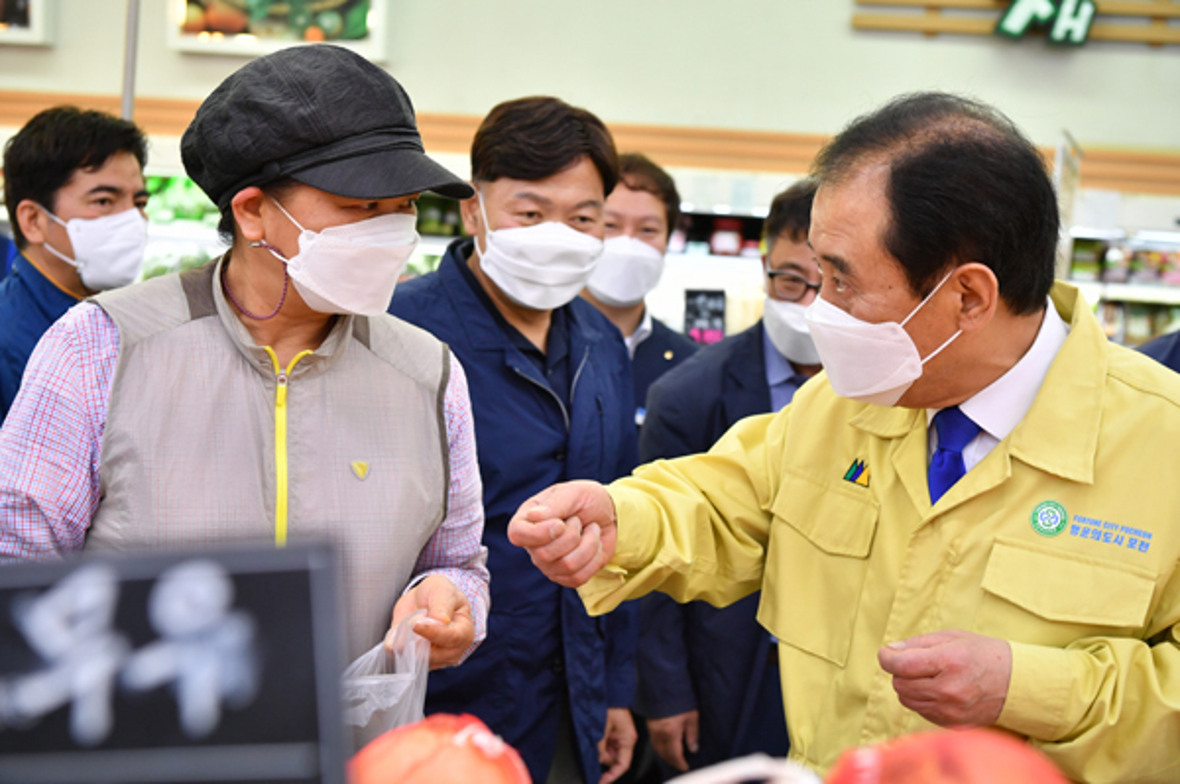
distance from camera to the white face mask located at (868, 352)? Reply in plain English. Looking through the camera, the white face mask located at (868, 352) is about 1.40 meters away.
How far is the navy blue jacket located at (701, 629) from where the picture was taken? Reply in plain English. The image puts the navy blue jacket located at (701, 629) at a depth of 1.98 meters.
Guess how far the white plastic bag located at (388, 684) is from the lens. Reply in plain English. The white plastic bag located at (388, 684) has a depth from the camera of 1.31 meters.
